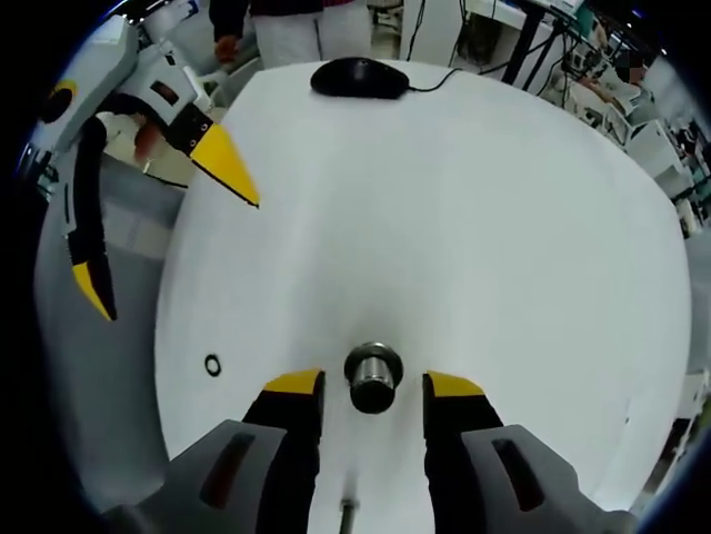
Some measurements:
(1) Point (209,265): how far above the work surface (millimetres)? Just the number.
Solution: 0
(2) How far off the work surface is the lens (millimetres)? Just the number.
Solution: 164
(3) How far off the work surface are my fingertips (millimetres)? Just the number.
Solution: 28
